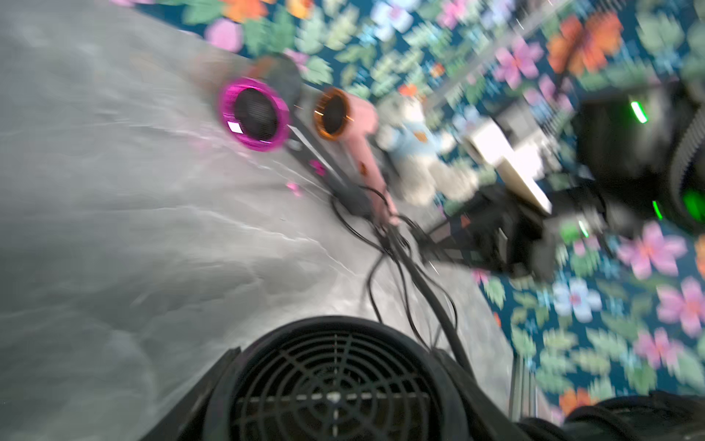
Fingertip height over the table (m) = 0.135
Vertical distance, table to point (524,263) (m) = 0.182
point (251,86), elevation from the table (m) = 0.065
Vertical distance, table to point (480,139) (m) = 0.203
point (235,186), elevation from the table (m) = 0.000
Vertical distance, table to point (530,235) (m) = 0.196
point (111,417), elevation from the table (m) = 0.000
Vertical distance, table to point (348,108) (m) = 0.068
